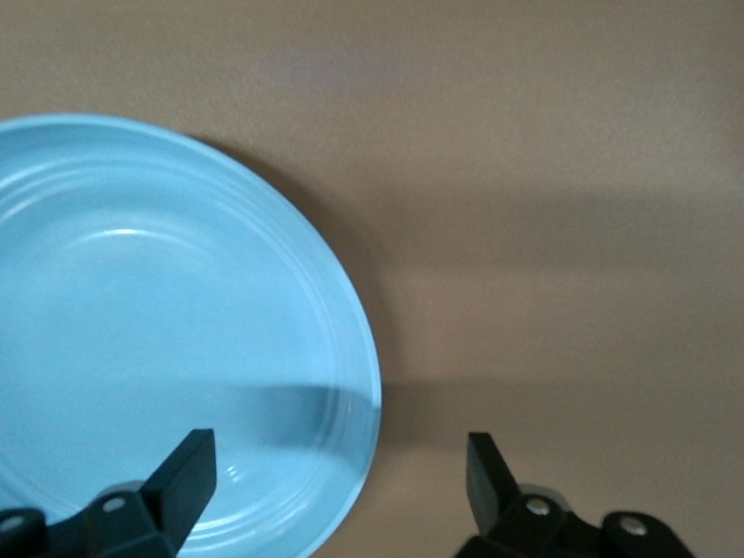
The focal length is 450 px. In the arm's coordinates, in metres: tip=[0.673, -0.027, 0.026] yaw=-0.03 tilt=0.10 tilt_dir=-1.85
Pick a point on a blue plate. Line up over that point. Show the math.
Blue plate: at (174, 301)
Where the gripper would land: (348, 423)
Gap right in the image ~ -0.067 m
Gap up in the image ~ 0.049 m
Image right, in the arm's axes = (cos(yaw), sin(yaw)) = (cos(-0.03), sin(-0.03)) = (1.000, -0.030)
Image up, in the arm's axes = (-sin(yaw), cos(yaw)) = (0.030, 1.000)
Move = gap right * image right + gap up * image up = -0.067 * (1.000, -0.030) + 0.049 * (0.030, 1.000) = (-0.066, 0.051) m
Goal = tip + move = (0.673, -0.027) + (-0.066, 0.051) = (0.607, 0.024) m
Length of the move = sqrt((-0.066)**2 + 0.051**2) = 0.083 m
Lined up before moving (within 0.02 m)? 0.083 >= 0.02, so no
